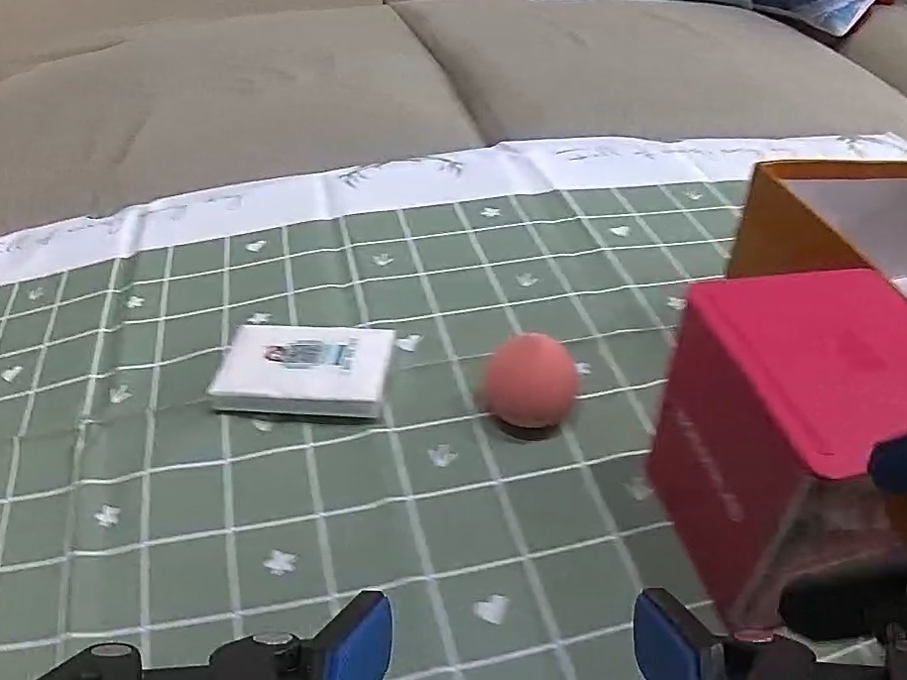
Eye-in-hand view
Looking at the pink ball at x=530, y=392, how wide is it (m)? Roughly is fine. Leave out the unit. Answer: 0.05
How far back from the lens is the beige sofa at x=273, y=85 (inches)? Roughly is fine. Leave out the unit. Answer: 29
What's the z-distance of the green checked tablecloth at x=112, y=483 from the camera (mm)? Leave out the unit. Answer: 359
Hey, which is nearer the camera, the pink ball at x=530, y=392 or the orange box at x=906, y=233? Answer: pink ball
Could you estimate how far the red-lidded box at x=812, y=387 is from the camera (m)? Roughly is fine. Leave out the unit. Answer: 0.27
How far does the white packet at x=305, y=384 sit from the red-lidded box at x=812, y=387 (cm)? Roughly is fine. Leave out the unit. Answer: 26
